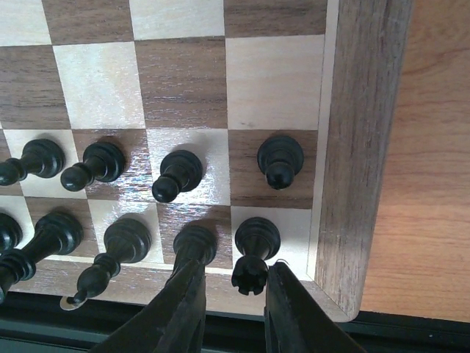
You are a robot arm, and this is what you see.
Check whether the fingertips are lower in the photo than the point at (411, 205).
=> yes
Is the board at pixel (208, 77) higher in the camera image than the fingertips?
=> yes
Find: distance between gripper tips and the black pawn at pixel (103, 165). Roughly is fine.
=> 62 mm
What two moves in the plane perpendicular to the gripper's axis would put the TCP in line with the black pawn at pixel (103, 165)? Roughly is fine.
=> 49 mm left, 31 mm up
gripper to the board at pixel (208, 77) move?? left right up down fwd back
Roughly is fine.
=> 11 mm left, 60 mm up, 29 mm forward
